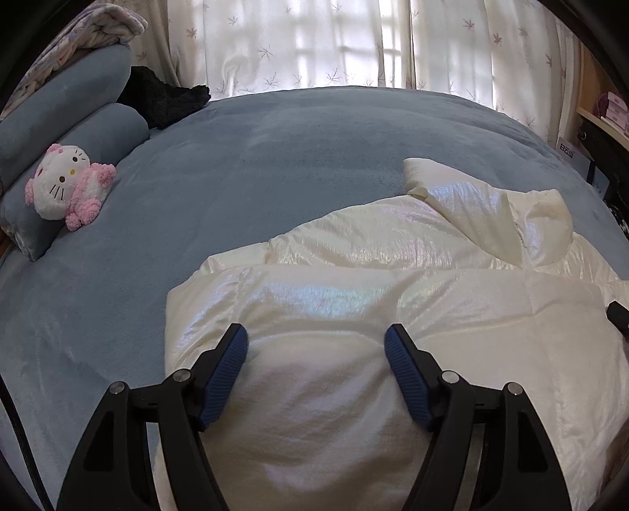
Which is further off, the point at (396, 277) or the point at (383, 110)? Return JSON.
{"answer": "point at (383, 110)"}
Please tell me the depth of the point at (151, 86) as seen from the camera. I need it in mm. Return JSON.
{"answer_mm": 589}
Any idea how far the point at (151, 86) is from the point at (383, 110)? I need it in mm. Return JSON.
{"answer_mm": 868}
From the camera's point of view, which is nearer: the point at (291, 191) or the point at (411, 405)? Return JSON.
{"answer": "point at (411, 405)"}
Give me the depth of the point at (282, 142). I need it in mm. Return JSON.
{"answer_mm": 346}
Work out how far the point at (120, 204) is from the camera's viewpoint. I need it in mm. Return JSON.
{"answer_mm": 289}
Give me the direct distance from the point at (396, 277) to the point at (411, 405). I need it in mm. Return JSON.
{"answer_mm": 74}
